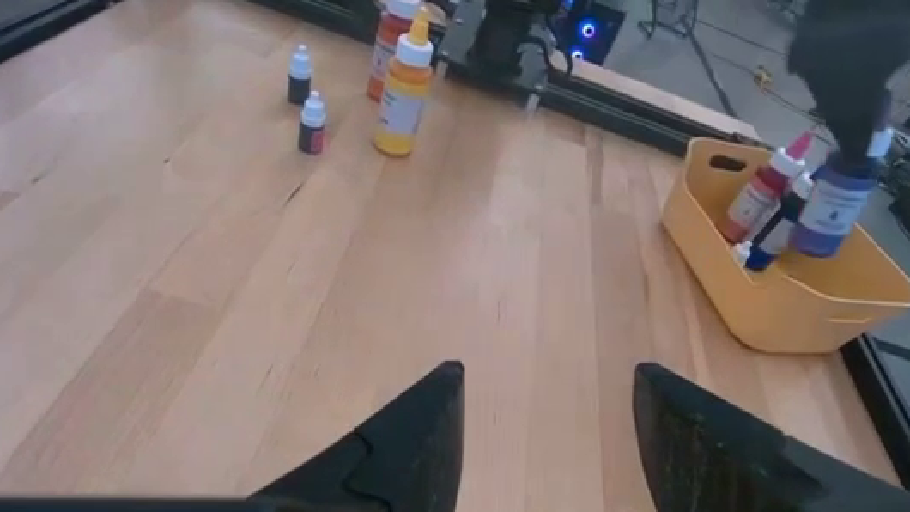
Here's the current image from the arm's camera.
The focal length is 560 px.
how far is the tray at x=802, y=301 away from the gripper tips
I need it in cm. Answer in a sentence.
The tray at x=802, y=301 is located 35.1 centimeters from the end effector's fingertips.
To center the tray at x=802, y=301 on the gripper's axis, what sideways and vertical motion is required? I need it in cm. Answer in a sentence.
To line the gripper up with the tray at x=802, y=301 in its own frame, it should move 20.7 centimeters to the right and 7.9 centimeters down.
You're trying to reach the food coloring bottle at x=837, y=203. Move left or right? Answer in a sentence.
To bring the tool in line with the food coloring bottle at x=837, y=203, nudge it right.
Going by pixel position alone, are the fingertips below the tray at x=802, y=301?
Yes.
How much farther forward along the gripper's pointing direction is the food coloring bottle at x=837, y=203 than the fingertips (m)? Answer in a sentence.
In the gripper's forward direction, the gap from the tips to the food coloring bottle at x=837, y=203 measures 0.291 meters.
